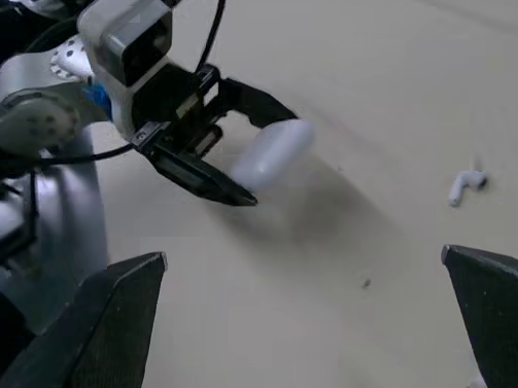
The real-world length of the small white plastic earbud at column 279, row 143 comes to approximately 0.058 m.
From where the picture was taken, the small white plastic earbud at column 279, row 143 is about 0.248 m away.
